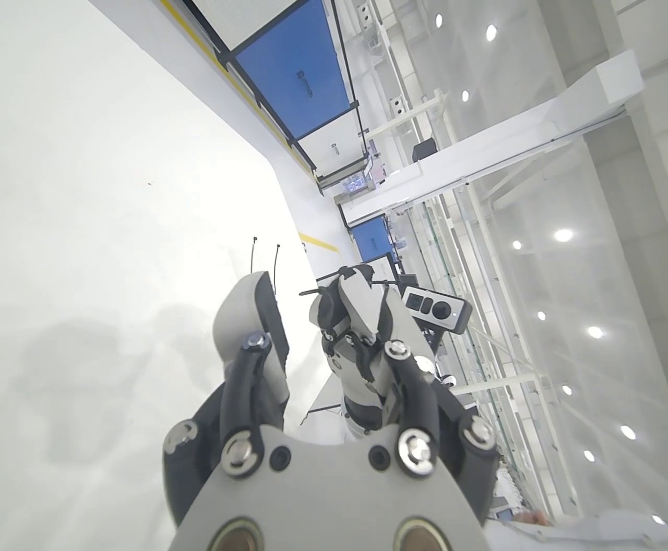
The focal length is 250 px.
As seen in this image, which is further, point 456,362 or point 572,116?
point 456,362

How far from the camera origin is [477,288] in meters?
4.73

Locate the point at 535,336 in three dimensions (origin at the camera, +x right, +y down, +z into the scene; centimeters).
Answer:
(339.6, 73.9, 386.1)

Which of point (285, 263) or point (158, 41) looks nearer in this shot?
point (285, 263)

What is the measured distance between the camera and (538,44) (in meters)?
2.26

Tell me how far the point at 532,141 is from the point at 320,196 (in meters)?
2.58

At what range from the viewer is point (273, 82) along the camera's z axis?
6.569 feet

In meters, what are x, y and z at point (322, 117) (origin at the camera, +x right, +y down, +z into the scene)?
(-0.079, -1.900, 2.563)

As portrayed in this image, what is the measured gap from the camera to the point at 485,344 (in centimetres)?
475.5

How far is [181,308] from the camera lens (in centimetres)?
25.1

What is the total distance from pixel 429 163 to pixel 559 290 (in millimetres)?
2453

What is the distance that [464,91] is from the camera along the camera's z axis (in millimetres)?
3498

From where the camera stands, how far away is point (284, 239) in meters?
0.57

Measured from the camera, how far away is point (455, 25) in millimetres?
3181

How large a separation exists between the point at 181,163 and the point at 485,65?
4.44m

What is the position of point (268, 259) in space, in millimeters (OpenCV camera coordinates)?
(-121, -63, 468)

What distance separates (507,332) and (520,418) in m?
1.66

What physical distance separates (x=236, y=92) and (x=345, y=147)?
1.77 metres

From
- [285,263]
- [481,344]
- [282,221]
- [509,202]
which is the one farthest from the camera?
[481,344]

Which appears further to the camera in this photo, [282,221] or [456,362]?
[456,362]

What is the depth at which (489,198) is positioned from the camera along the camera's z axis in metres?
3.98

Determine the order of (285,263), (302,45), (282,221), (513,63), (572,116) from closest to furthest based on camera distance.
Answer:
(285,263), (282,221), (302,45), (572,116), (513,63)

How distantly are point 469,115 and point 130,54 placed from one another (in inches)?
185.95
